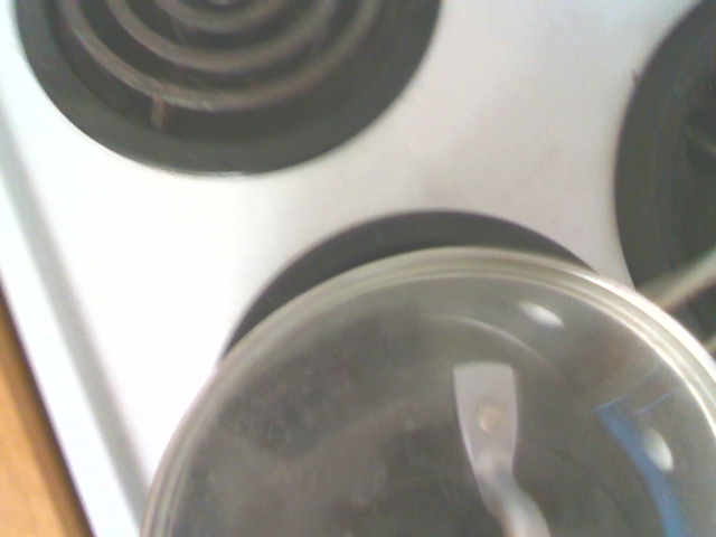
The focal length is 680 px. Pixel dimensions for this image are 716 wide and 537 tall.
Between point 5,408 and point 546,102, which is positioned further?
point 546,102

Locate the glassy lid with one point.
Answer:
[448,392]

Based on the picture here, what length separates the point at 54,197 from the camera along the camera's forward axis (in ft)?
0.919

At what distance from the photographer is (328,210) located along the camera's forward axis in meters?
0.286

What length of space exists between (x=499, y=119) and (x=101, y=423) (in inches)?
8.10

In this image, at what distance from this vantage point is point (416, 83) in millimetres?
295

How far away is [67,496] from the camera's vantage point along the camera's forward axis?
10.21 inches

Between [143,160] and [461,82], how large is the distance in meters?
0.139

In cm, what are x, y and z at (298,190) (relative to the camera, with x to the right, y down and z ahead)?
(-2.6, -3.0, 28.6)

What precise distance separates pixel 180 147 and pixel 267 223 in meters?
0.047

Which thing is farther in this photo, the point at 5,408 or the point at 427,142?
the point at 427,142

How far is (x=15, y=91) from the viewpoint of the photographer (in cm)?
28.4

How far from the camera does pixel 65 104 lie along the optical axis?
281mm

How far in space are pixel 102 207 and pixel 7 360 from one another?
0.228 feet

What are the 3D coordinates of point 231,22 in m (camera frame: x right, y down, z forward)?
(-0.053, -0.098, 0.281)

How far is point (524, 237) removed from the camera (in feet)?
0.914

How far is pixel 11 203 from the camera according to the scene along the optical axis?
27.6cm
